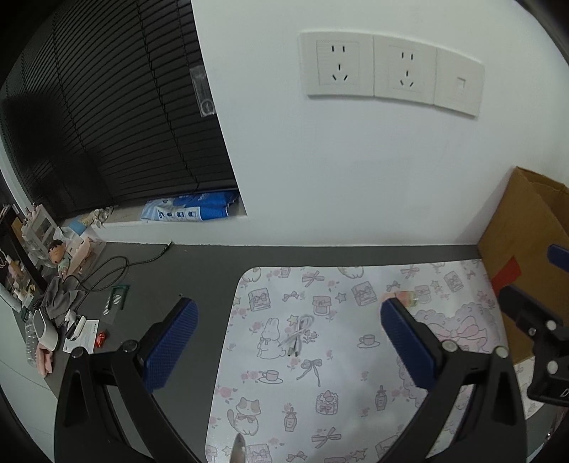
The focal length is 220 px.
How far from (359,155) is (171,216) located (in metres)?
0.37

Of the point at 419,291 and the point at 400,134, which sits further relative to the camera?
the point at 419,291

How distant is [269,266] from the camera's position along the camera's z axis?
1.359 ft

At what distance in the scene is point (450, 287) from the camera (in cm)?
32.0

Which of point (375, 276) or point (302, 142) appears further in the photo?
point (375, 276)

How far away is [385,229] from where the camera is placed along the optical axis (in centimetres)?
38.1

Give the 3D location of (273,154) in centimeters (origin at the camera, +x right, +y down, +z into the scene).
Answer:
(-2.3, -11.5, 29.6)

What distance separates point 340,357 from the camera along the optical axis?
0.28 m

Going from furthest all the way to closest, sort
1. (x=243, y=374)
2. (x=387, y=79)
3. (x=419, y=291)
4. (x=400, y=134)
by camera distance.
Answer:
1. (x=419, y=291)
2. (x=243, y=374)
3. (x=400, y=134)
4. (x=387, y=79)

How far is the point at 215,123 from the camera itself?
0.996 ft

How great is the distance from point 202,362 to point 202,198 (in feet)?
0.98

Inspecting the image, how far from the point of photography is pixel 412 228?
1.211 ft

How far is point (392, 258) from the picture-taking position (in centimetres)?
38.9

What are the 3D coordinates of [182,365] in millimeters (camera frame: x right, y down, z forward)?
(-180, 219, 289)

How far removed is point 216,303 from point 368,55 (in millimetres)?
443

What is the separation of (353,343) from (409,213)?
0.24 m

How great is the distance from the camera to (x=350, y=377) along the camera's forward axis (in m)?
0.26

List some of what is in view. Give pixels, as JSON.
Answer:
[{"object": "black cord", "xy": [107, 274]}, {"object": "little doll", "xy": [57, 251]}]
